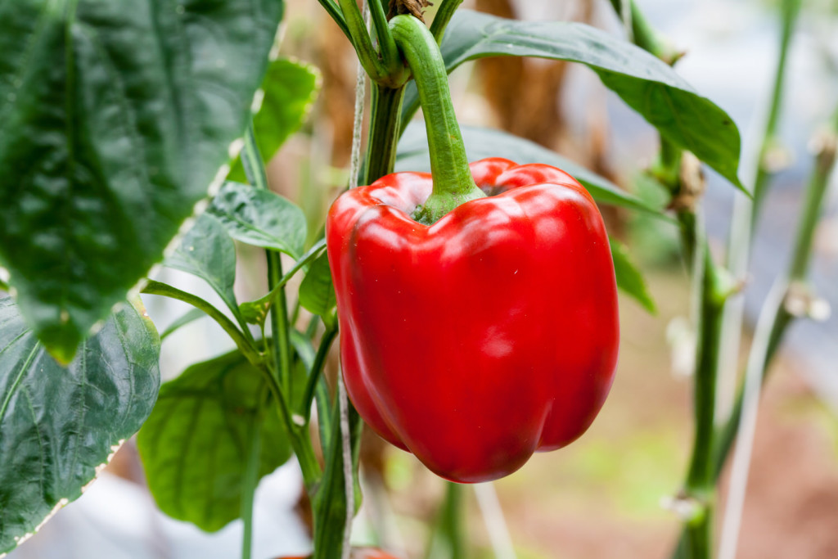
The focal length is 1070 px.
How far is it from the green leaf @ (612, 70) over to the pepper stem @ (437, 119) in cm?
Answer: Roughly 6.3 centimetres in a straight line.
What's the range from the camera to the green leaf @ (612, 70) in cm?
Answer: Looks like 32.4 centimetres.
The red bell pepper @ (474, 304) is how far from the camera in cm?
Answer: I'd estimate 28.9 centimetres.
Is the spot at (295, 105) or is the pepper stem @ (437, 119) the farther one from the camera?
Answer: The spot at (295, 105) is deeper.
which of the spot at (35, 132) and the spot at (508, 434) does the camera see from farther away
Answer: The spot at (508, 434) sits farther back.
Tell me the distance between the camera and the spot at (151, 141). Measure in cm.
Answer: Its depth is about 23.5 centimetres.
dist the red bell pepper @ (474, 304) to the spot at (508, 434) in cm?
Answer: Straight line: 4.0 centimetres.
